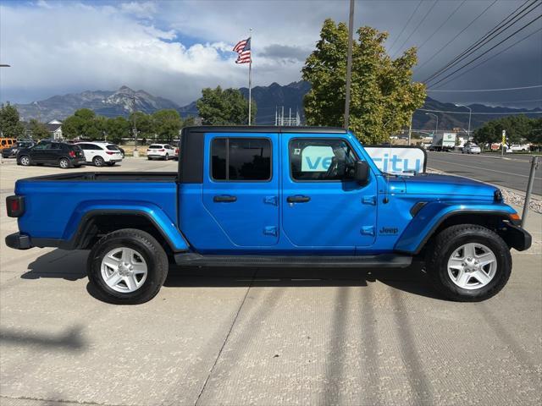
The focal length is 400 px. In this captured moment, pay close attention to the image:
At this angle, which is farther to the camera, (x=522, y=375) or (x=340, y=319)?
(x=340, y=319)

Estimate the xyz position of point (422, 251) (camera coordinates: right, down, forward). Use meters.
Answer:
(1.71, 0.55, 4.47)

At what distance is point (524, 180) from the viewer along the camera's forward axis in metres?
18.9

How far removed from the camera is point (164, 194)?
412cm

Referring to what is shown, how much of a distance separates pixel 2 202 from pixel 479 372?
11.4m

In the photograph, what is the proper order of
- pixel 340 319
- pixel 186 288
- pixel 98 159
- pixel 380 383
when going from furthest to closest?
pixel 98 159
pixel 186 288
pixel 340 319
pixel 380 383

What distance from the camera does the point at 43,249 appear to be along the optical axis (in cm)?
637

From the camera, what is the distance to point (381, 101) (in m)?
17.8

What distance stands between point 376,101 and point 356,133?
1.66m

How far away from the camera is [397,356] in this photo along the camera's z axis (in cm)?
319

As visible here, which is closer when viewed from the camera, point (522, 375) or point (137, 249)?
point (522, 375)

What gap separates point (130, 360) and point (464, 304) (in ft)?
11.0

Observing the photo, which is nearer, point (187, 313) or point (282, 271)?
point (187, 313)

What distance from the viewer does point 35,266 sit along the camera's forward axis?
18.1 ft

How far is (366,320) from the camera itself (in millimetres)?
3803

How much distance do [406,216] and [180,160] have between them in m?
2.47

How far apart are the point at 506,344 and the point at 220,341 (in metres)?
2.46

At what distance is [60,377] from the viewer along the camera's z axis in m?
2.91

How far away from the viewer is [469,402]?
2.64m

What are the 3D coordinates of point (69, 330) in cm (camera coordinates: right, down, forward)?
(-186, 118, 365)

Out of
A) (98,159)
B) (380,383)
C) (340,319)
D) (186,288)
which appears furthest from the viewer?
(98,159)

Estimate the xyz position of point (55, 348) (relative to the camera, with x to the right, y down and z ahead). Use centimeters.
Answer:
(-182, 123, 334)

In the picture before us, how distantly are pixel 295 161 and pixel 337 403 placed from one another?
2.39 m
